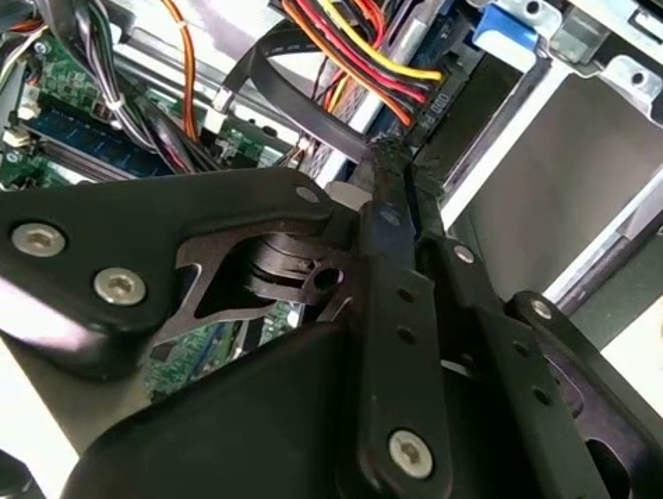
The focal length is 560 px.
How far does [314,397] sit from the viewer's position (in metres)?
0.076

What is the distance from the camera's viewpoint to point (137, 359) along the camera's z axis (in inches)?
2.82

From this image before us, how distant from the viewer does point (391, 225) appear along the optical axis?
4.83 inches

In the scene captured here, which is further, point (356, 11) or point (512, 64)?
point (356, 11)

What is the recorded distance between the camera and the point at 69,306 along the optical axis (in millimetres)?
66

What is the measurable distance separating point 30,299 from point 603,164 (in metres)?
0.198

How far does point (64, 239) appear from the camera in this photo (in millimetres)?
75

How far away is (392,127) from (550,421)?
106mm

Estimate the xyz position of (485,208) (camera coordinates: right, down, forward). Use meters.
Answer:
(0.082, -0.022, 0.294)

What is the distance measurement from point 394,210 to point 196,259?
0.175 feet

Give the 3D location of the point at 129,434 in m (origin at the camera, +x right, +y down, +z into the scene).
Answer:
(-0.022, 0.020, 0.061)

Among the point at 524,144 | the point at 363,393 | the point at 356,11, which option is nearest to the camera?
the point at 363,393

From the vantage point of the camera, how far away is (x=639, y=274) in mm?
159

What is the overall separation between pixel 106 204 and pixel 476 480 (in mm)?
65

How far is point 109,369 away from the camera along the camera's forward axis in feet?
0.229

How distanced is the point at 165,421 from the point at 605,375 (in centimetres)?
8.2

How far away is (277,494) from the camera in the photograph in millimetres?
62

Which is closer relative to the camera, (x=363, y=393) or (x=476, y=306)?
(x=363, y=393)

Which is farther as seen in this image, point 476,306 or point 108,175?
point 108,175

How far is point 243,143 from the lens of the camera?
31.8cm

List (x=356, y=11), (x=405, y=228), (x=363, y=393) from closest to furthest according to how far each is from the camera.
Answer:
(x=363, y=393)
(x=405, y=228)
(x=356, y=11)

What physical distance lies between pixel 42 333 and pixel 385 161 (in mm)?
102

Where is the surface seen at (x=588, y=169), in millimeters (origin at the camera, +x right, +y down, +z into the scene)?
(101, -31, 211)
